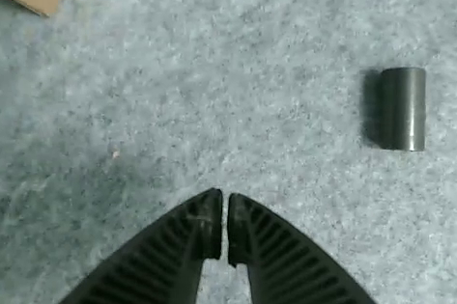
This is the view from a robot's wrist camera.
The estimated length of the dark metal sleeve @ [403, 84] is 3.3cm.
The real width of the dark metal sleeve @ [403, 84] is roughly 1.7cm.
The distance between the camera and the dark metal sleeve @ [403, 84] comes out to 17.7cm.
